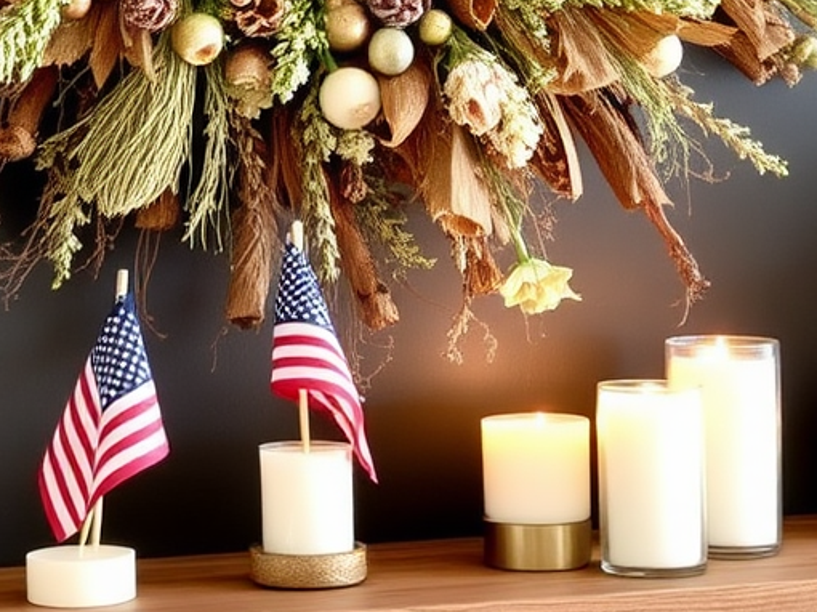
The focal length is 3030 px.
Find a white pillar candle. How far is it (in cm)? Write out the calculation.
Position in the image: (737, 431)
Endpoints: (723, 337), (753, 548)
Size in pixels = √((753 − 723)² + (548 − 337)²) = 213 px
Real size ≈ 11.5 cm
Distance = focal length × real size / size in pixels = 3030 × 11.5 / 213 = 163.6 cm
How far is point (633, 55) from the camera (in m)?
1.588
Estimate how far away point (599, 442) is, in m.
1.590
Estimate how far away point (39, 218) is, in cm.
159.9
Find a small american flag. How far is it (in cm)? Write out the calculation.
Position in the image: (103, 425)
Endpoints: (63, 542), (138, 316)
Size in pixels = √((138 − 63)² + (542 − 316)²) = 238 px
Real size ≈ 12.0 cm
Distance = focal length × real size / size in pixels = 3030 × 12.0 / 238 = 152.8 cm
